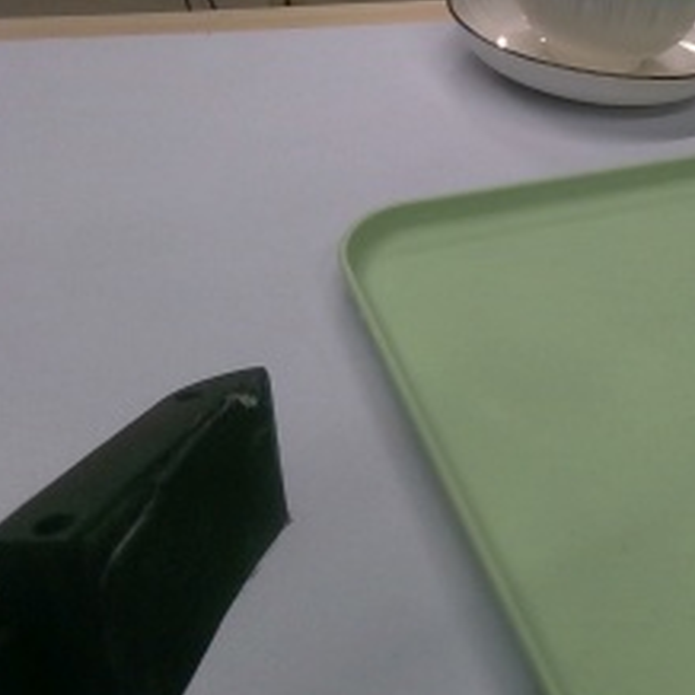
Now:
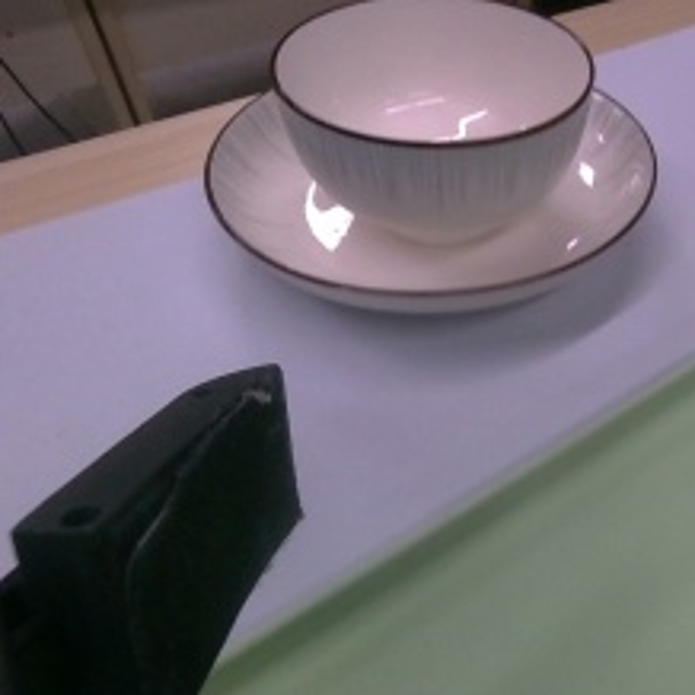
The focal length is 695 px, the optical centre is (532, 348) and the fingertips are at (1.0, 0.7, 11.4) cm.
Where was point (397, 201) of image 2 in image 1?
[579, 16]
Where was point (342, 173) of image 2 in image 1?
out of view
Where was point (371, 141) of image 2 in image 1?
out of view
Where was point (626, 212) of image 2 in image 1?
out of view
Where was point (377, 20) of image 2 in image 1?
out of view
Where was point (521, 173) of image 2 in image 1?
[661, 12]
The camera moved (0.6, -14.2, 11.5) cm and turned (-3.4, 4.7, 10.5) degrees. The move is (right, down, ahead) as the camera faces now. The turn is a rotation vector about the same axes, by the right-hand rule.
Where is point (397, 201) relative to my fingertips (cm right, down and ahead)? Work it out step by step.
Match in image 1: (579, 16)
Lens distortion: small
Corrected for the turn = (579, 16) rotated by (3.4, -4.7, -10.5) degrees = (456, -34)
Shift in y = -34 − 201 = -235 px
Pixels from centre = -34 − 348 = -382 px
Depth = (focal length × move down − pixels from centre × move ahead) / shift = (695 × (-14.2) − (-382) × 11.5) / (-235) = (-9869 − (-4393)) / (-235) = -5476 / (-235) = 23.3 cm
Right of the camera = (x − centre x) × depth / focal length = (397 − 532) × 23.3 / 695 = -4.5 cm
Down from the camera = (y − centre y) × depth / focal length = (201 − 348) × 23.3 / 695 = -4.9 cm
From the fingertips = (right, down, depth) − fingertips = (-4.5, -4.9, 23.3) − (1.0, 0.7, 11.4) = (-5.5, -5.6, 11.9) cm
Would closing now pinch that exact spot? no
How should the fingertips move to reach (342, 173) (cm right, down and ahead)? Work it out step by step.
Match in image 1: out of view, so can't triangulate
Estimated depth ≈ 22.5 cm
Right of the camera = (x − centre x) × depth / focal length = (342 − 532) × 22.5 / 695 = -6.2 cm
Down from the camera = (y − centre y) × depth / focal length = (173 − 348) × 22.5 / 695 = -5.7 cm
From the fingertips = (right, down, depth) − fingertips = (-6.2, -5.7, 22.5) − (1.0, 0.7, 11.4) = (-7.2, -6.4, 11.1) cm
Would closing now pinch that exact spot? no
